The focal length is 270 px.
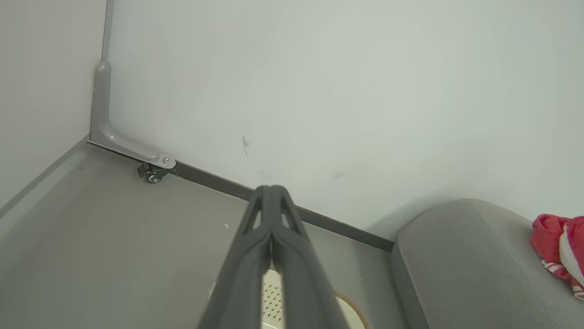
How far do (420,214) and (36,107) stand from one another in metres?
0.92

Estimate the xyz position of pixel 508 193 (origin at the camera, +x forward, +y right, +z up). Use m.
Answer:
(0.769, 0.601, -0.079)

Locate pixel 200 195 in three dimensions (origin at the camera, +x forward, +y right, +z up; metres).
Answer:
(0.702, -0.239, -0.081)

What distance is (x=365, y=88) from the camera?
1.935ft

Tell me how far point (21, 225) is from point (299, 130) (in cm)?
57.8

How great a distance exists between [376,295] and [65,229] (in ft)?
2.42

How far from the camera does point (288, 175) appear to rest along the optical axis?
0.73 metres

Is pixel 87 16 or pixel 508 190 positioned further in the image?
pixel 508 190

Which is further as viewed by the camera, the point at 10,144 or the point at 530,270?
the point at 530,270

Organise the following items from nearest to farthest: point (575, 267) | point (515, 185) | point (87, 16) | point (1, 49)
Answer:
point (1, 49), point (87, 16), point (575, 267), point (515, 185)

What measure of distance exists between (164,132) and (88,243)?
28.5 centimetres

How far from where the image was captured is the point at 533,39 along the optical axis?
0.53m

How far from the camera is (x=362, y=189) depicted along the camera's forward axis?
76.2cm

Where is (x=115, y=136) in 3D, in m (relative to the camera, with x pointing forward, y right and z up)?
(0.594, -0.402, 0.063)

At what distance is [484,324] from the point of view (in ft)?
1.70

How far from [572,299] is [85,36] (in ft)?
3.15

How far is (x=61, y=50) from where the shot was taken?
0.38m

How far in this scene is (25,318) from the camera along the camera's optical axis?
36.8 cm

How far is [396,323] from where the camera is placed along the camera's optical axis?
0.71 m

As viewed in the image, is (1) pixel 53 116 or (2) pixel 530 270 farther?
(2) pixel 530 270

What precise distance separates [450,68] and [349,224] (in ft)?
1.64

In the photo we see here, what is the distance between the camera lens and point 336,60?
552 mm

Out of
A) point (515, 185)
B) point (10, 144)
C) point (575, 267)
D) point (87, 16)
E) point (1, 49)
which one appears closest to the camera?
point (1, 49)
